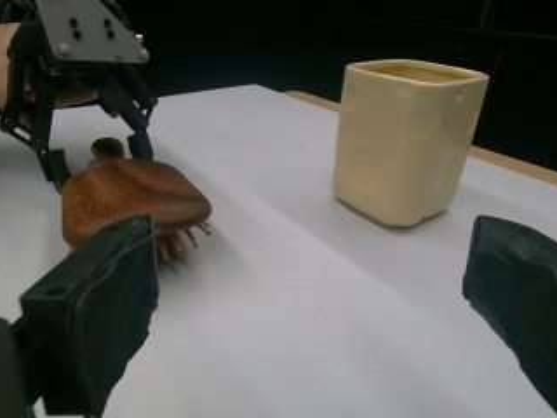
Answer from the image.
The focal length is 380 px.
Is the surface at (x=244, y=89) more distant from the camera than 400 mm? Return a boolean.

True

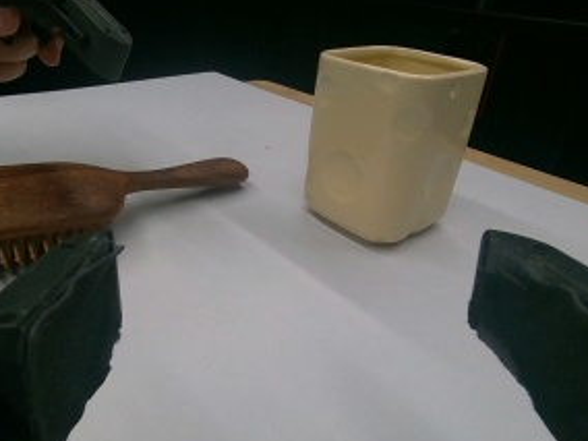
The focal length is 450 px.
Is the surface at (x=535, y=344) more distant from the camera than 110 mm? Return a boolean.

False

